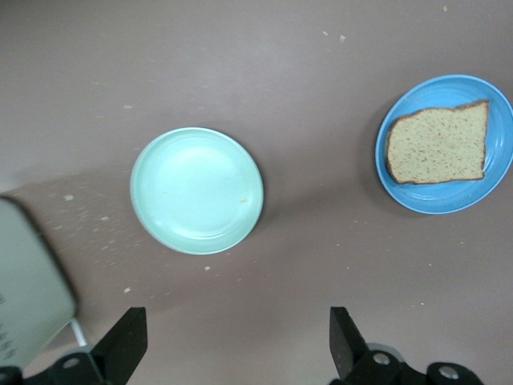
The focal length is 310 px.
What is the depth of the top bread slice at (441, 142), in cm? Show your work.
Physical size ≈ 13.4 cm
Opposite edges: (386, 148), (484, 139)
Size in pixels = sqrt((484 - 386)^2 + (148 - 139)^2) = 98 px
Distance from the camera = focal length * physical size / size in pixels = 310 * 13.4 / 98 = 42.4 cm
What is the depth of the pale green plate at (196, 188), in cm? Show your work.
Physical size ≈ 20.0 cm
Opposite edges: (131, 190), (263, 190)
Size in pixels = 263 - 131 = 132 px
Distance from the camera = focal length * physical size / size in pixels = 310 * 20.0 / 132 = 47.0 cm
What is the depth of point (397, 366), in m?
0.10
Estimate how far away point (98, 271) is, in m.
0.53
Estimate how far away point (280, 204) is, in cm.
49.0
